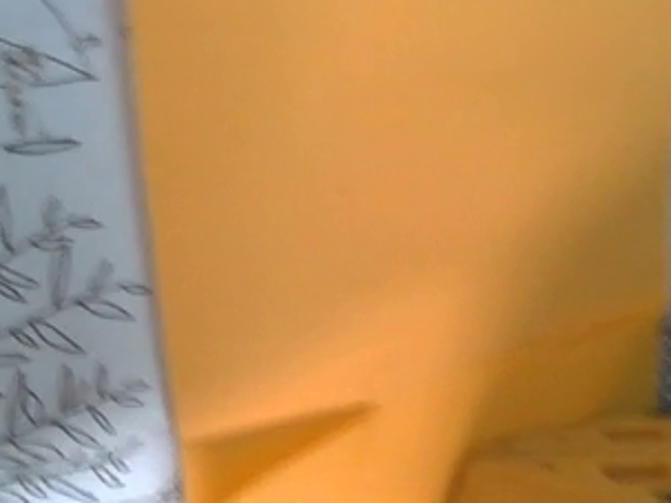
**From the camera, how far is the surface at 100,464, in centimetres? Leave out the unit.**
11.1

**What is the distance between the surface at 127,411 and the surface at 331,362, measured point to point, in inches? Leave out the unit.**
1.2

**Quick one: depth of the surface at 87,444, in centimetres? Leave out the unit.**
10.9

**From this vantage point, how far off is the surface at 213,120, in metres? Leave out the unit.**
0.109

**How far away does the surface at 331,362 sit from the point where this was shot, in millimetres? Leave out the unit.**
126

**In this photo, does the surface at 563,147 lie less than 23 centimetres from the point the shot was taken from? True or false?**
true

